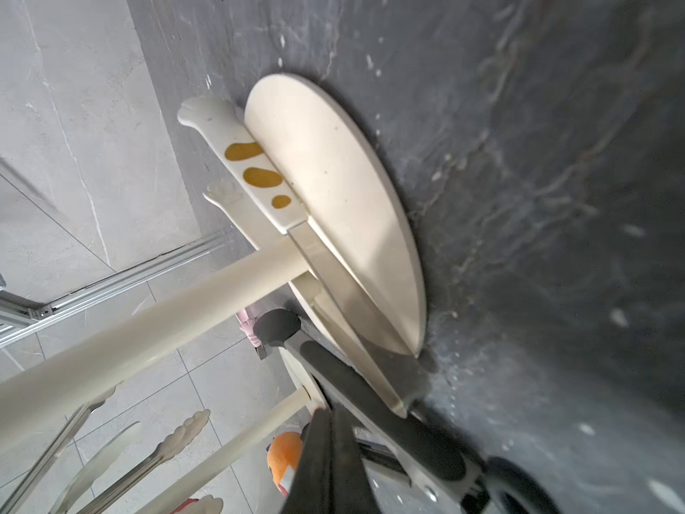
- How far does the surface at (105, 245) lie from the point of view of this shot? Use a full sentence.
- The surface at (105, 245) lies at roughly 618 mm from the camera.
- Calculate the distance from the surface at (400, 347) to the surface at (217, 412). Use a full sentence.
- The 3D distance between the surface at (400, 347) and the surface at (217, 412) comes to 774 mm.
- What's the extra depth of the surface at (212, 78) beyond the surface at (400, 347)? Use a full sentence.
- From the viewpoint, the surface at (212, 78) is farther than the surface at (400, 347) by approximately 63 mm.
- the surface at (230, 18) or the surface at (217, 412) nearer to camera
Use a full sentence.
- Of the surface at (230, 18) and the surface at (217, 412), the camera is closer to the surface at (230, 18).
